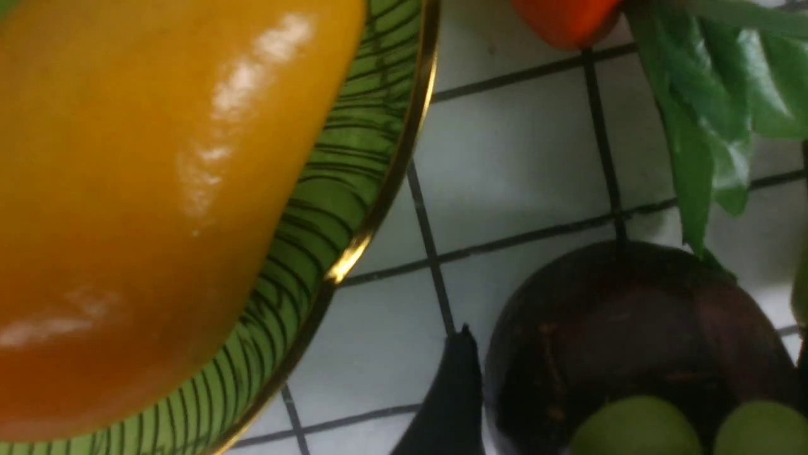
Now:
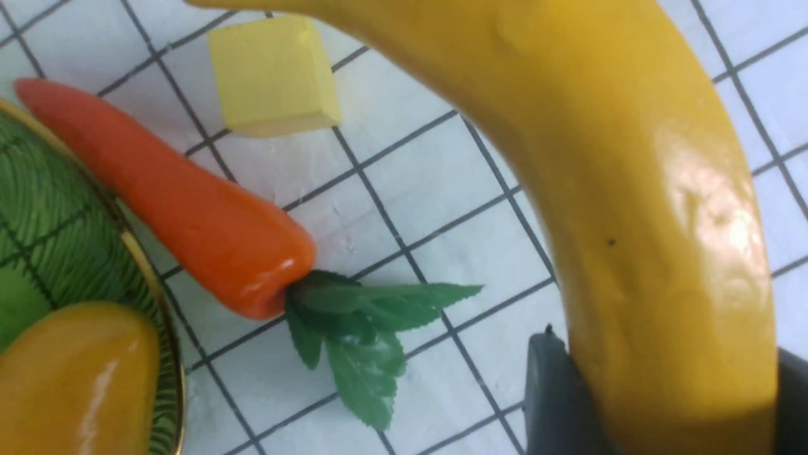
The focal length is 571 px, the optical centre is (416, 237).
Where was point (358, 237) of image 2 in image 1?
out of view
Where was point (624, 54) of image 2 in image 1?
out of view
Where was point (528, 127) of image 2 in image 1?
out of view
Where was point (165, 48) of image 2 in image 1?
out of view
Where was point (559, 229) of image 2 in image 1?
moved
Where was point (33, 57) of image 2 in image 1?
out of view
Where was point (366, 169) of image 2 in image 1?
out of view
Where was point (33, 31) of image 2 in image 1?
out of view
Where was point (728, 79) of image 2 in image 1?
out of view
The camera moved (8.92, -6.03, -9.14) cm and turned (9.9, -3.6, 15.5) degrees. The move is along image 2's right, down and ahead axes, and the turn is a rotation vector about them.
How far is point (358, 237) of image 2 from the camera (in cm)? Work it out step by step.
Match in image 1: out of view, so can't triangulate
Depth by eye ≈ 24.0 cm
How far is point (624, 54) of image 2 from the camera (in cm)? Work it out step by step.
Match in image 1: out of view, so can't triangulate
Depth by eye ≈ 7.0 cm
